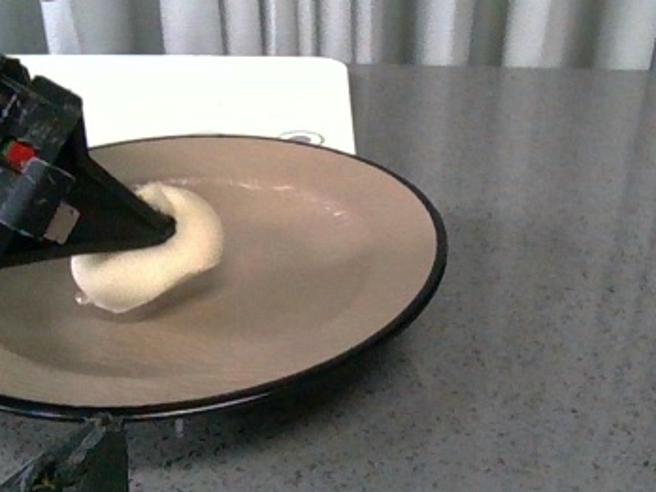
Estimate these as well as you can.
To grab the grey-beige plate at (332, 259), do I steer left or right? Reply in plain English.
Left, no doubt.

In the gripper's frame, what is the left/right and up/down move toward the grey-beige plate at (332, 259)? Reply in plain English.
Move the gripper 2.0cm left and 9.6cm down.

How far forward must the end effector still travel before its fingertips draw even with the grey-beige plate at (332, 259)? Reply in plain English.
About 21.9cm.

